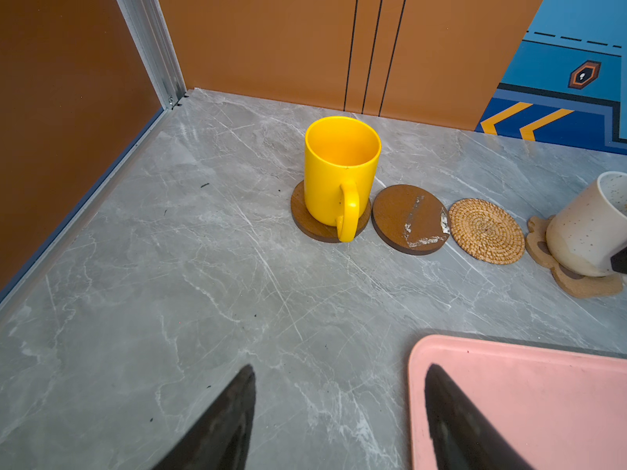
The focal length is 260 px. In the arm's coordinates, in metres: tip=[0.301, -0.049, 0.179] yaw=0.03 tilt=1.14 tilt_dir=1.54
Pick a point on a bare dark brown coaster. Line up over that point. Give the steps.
Bare dark brown coaster: at (409, 214)
Going straight down, the gripper lands at: (313, 426)
Error right in the picture ≈ 0.118 m
Error up in the picture ≈ 0.222 m
Picture right, in the arm's axes = (cos(yaw), sin(yaw)) = (cos(0.03), sin(0.03)) = (1.000, 0.030)
Picture up, in the arm's axes = (-sin(yaw), cos(yaw)) = (-0.030, 1.000)
Move = error right × picture right + error up × picture up = 0.118 × (1.000, 0.030) + 0.222 × (-0.030, 1.000) = (0.111, 0.226) m
Target = tip + move = (0.301, -0.049) + (0.111, 0.226) = (0.412, 0.177) m
Length of the move = √(0.111² + 0.226²) = 0.252 m
Already lined up (within 0.02 m)? 0.252 ≥ 0.02, so no
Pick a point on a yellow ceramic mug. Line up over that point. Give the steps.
Yellow ceramic mug: at (344, 144)
Going straight down, the gripper lands at: (313, 426)
Error right in the picture ≈ 0.018 m
Error up in the picture ≈ 0.254 m
Picture right, in the arm's axes = (cos(yaw), sin(yaw)) = (cos(0.03), sin(0.03)) = (1.000, 0.030)
Picture up, in the arm's axes = (-sin(yaw), cos(yaw)) = (-0.030, 1.000)
Move = error right × picture right + error up × picture up = 0.018 × (1.000, 0.030) + 0.254 × (-0.030, 1.000) = (0.010, 0.255) m
Target = tip + move = (0.301, -0.049) + (0.010, 0.255) = (0.311, 0.206) m
Length of the move = √(0.010² + 0.255²) = 0.255 m
Already lined up (within 0.02 m)? 0.255 ≥ 0.02, so no
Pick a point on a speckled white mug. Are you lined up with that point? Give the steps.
Speckled white mug: at (613, 230)
Going straight down, the gripper lands at: (313, 426)
Error right in the picture ≈ 0.304 m
Error up in the picture ≈ 0.152 m
Picture right, in the arm's axes = (cos(yaw), sin(yaw)) = (cos(0.03), sin(0.03)) = (1.000, 0.030)
Picture up, in the arm's axes = (-sin(yaw), cos(yaw)) = (-0.030, 1.000)
Move = error right × picture right + error up × picture up = 0.304 × (1.000, 0.030) + 0.152 × (-0.030, 1.000) = (0.299, 0.161) m
Target = tip + move = (0.301, -0.049) + (0.299, 0.161) = (0.600, 0.112) m
Length of the move = √(0.299² + 0.161²) = 0.340 m
Lined up (within 0.02 m)? 0.340 ≥ 0.02, so no
